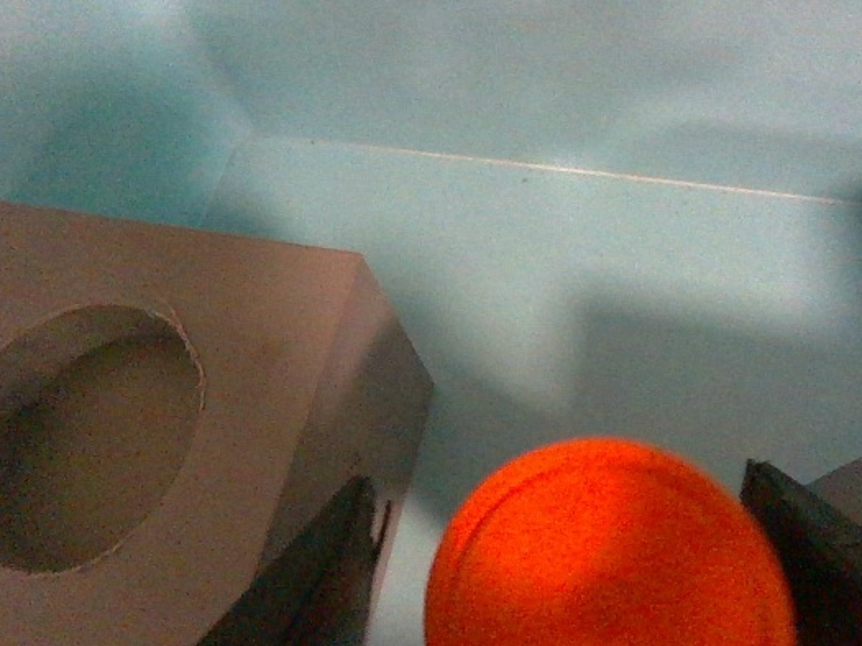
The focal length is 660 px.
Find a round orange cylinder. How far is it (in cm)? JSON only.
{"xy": [611, 586], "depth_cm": 8.1}
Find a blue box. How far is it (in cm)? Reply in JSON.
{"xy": [526, 66], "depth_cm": 20.6}
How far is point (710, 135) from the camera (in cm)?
21.4
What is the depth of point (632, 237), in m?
0.227
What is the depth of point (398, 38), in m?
0.207
